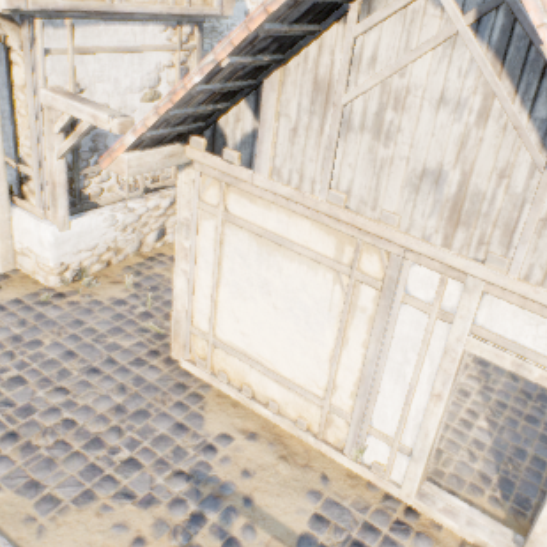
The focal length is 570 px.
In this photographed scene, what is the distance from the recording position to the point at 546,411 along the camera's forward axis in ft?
25.6

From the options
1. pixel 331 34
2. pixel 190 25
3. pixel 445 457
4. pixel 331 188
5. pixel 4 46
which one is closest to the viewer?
pixel 331 34

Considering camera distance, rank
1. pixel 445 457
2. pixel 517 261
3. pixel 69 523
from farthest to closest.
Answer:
pixel 445 457 > pixel 69 523 > pixel 517 261

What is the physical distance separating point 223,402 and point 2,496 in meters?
2.49

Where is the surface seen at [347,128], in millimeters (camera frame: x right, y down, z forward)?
(702, -1335, 5082)

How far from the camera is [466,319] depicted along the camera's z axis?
504 cm

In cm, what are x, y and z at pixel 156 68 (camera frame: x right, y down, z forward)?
(-182, -335, 943)

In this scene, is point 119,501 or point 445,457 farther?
point 445,457

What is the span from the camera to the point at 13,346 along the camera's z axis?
808 centimetres

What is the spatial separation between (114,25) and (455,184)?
6.18 metres

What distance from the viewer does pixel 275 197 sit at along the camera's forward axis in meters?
5.97

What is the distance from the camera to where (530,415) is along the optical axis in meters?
7.72

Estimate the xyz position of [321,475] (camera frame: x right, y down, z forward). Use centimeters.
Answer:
(59, 230, 659)

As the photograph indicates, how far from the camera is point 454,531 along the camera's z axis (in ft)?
19.8

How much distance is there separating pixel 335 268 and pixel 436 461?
2944 mm

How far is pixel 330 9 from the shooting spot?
15.2ft

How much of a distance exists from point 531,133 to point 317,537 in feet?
14.6

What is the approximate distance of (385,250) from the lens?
17.6ft

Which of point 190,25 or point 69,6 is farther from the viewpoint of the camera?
point 190,25

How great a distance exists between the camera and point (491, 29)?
13.2ft

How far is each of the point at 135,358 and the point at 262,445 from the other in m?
2.26

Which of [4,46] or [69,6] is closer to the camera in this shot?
[69,6]

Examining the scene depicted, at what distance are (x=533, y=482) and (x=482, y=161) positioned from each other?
4444 mm
